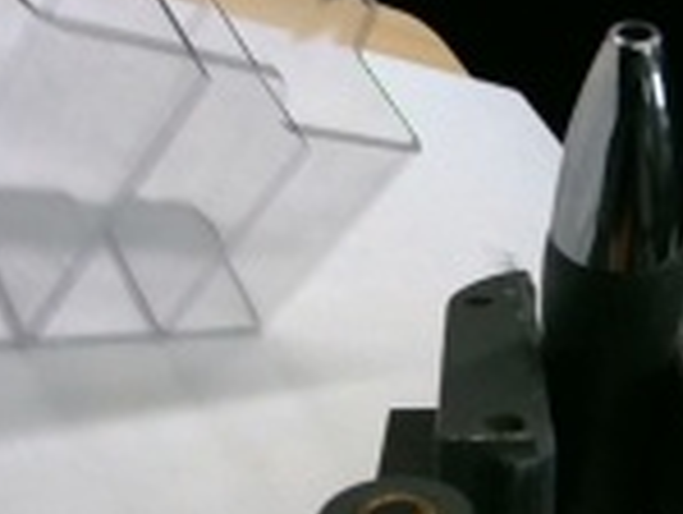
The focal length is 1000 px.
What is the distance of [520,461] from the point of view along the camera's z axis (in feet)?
0.248

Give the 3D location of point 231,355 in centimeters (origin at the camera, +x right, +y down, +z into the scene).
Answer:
(-3.3, 3.1, 31.6)

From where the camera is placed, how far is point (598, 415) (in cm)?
8.9

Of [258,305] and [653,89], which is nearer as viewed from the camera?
[653,89]

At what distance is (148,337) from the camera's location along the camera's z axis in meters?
0.303

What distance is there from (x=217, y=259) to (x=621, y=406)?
0.206 m

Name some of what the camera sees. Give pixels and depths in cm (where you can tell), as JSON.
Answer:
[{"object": "black pen", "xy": [611, 227], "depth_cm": 8.2}, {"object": "clear plastic organizer", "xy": [84, 126]}]

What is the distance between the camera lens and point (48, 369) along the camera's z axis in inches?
10.73

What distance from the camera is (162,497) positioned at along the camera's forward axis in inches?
10.41

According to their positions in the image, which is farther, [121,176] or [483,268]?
[483,268]

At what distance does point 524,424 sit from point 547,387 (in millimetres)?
13

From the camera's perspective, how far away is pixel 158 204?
0.825ft

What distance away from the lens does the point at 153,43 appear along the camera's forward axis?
0.689ft

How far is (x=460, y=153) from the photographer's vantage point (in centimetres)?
53.1

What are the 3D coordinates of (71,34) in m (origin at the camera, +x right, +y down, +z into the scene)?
(-0.050, -0.042, 0.198)

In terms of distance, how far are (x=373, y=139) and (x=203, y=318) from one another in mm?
79

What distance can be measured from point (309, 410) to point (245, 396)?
0.023 meters

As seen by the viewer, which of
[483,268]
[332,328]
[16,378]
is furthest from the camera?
[483,268]
